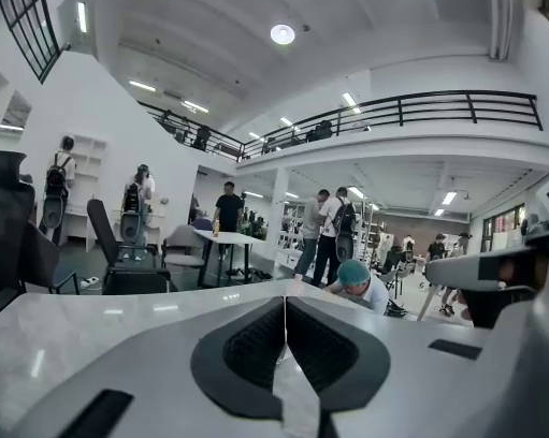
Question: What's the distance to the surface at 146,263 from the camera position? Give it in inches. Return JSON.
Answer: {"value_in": 82.7}

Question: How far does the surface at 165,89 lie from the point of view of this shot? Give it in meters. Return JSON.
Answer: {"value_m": 4.835}

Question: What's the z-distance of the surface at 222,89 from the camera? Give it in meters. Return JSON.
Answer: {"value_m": 5.132}

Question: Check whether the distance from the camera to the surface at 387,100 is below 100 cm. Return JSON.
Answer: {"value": false}

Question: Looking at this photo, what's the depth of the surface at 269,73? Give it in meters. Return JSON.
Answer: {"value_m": 4.284}

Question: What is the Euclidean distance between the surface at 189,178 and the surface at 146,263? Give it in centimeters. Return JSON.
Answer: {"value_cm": 189.5}

